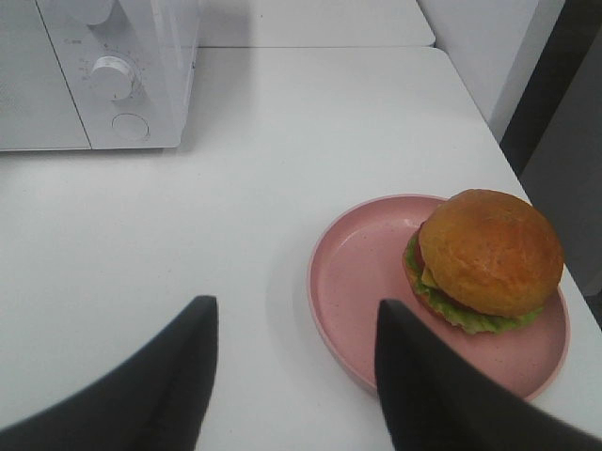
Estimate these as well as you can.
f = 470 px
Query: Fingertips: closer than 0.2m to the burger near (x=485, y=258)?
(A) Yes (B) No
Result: (B) No
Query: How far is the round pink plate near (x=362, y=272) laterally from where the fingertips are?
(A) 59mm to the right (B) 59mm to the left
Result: (A) 59mm to the right
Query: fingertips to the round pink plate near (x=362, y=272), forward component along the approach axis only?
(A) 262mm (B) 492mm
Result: (A) 262mm
